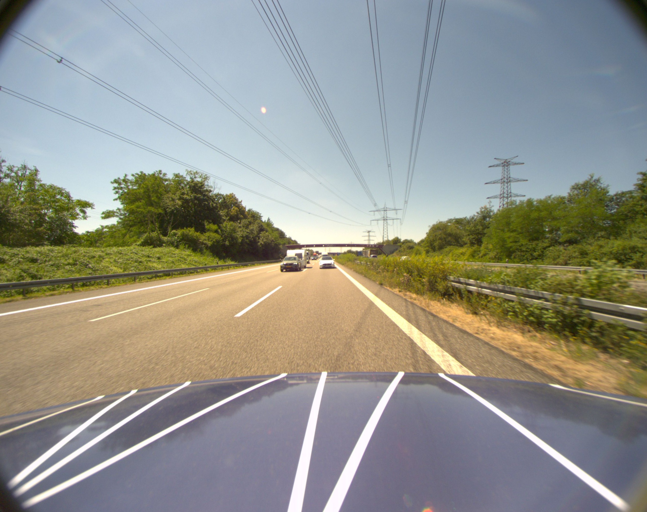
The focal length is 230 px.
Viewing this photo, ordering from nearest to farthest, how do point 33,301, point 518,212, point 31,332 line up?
point 31,332 → point 33,301 → point 518,212

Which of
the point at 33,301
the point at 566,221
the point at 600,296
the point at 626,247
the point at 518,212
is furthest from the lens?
the point at 518,212

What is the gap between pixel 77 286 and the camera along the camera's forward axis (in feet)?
46.3

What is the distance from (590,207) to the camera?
1093 inches

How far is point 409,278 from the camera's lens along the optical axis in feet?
33.6

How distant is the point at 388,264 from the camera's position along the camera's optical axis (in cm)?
1401

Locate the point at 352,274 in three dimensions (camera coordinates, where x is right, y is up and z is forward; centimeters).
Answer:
(231, -133, 1927)

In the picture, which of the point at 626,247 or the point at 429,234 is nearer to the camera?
the point at 626,247

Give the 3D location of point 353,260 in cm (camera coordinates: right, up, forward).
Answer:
(401, -27, 3209)

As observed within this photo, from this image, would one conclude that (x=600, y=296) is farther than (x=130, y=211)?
No

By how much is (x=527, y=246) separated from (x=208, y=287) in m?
36.8

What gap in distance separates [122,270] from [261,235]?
47.0 m

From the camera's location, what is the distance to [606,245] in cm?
2082

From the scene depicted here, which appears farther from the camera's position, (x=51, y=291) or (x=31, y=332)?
(x=51, y=291)

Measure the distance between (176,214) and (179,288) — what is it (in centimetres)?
3267

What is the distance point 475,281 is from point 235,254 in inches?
1904

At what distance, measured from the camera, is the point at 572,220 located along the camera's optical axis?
24428 mm

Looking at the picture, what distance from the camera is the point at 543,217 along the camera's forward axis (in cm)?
2954

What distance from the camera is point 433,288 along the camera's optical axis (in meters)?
8.07

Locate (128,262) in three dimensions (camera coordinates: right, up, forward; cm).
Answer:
(-1749, -39, 2021)

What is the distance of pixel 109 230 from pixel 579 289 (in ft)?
165

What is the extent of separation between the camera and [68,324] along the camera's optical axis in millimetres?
6233

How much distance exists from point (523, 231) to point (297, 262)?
31.6 m
